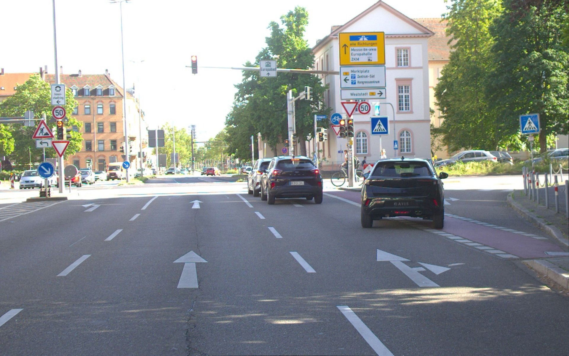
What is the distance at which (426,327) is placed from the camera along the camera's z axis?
30.7ft

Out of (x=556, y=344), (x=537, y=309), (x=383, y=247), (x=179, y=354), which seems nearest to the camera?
(x=179, y=354)

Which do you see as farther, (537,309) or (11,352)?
(537,309)

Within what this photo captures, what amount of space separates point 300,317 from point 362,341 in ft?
4.52

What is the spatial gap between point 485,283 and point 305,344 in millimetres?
4811

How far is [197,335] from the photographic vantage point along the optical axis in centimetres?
879

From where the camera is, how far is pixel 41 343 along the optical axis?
27.9 feet

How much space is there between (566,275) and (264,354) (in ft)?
18.4

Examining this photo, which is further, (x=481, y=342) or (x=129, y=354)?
(x=481, y=342)

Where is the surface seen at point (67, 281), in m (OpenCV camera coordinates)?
(-2.74, 1.35, 12.94)

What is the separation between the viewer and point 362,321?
31.5 ft

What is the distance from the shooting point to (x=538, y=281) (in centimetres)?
1275

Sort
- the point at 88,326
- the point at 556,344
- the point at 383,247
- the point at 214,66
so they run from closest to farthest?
the point at 556,344, the point at 88,326, the point at 383,247, the point at 214,66

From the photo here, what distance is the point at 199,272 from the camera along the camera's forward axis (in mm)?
13688

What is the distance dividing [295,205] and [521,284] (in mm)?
18860

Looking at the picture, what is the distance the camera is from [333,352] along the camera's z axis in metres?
8.14

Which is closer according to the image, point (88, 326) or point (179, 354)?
point (179, 354)

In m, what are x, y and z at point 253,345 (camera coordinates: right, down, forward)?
(-0.24, 1.41, 8.44)

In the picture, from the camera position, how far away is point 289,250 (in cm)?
1706

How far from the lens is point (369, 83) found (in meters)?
45.8

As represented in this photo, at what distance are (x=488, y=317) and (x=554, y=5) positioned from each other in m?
5.20

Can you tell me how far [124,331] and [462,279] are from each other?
5462 millimetres

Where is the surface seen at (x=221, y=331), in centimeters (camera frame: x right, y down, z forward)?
(-55, 141, 918)
